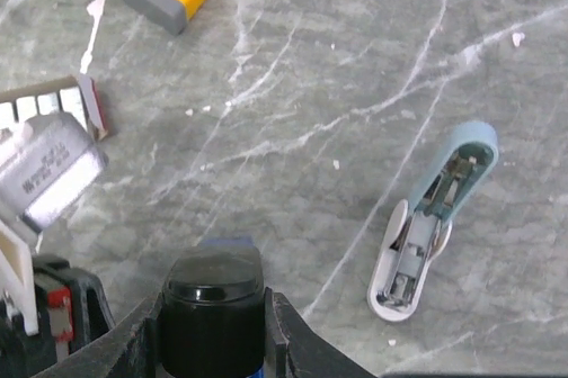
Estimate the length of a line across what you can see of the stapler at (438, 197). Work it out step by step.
Physical size ≈ 11.2 cm
Edges: (375, 312), (481, 121)
Size in pixels = √((481 - 375)² + (312 - 121)²) = 218 px
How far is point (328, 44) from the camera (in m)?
0.301
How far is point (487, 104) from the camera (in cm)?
29.6
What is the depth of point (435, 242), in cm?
26.7
